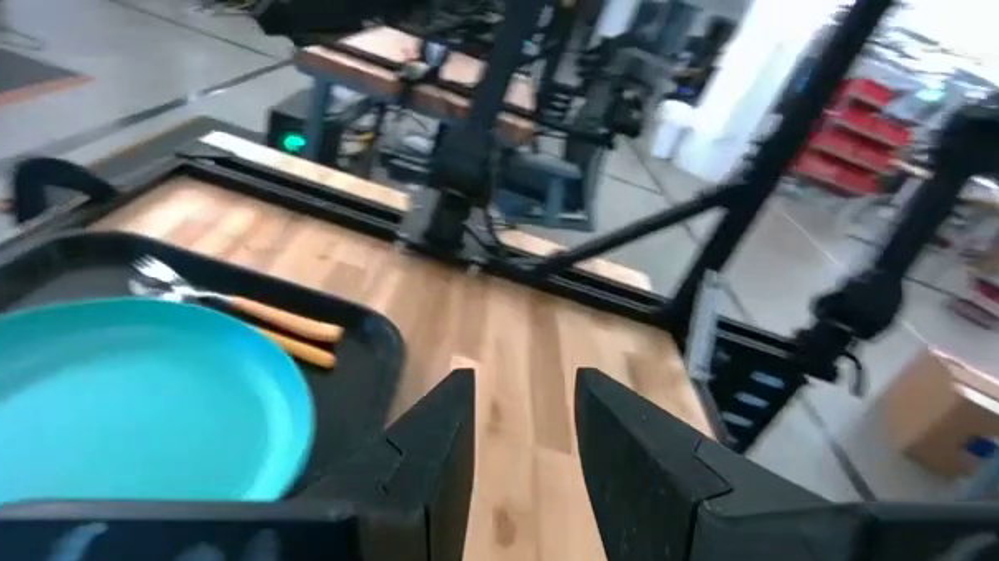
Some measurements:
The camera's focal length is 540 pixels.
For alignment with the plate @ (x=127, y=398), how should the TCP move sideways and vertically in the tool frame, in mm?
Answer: left: 280 / down: 151
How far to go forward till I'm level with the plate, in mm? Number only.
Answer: 255
